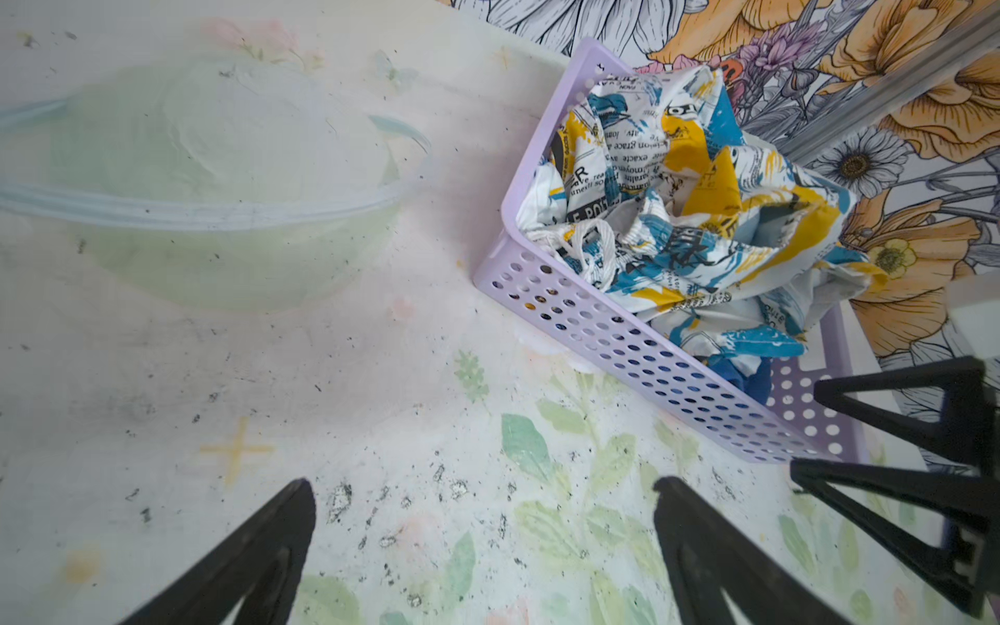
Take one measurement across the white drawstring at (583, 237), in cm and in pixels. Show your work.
Actual size: about 2.9 cm
Edges: (569, 257), (597, 219)
Size in pixels = sqrt((597 - 569)^2 + (257 - 219)^2) = 47 px
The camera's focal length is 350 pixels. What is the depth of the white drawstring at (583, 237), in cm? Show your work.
Distance = focal length * actual size / size in pixels = 350 * 2.9 / 47 = 21.6 cm
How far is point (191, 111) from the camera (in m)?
0.238
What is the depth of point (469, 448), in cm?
23.3
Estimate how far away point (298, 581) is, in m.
0.088
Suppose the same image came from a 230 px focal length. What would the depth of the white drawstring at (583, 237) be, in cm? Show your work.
Distance = focal length * actual size / size in pixels = 230 * 2.9 / 47 = 14.2 cm
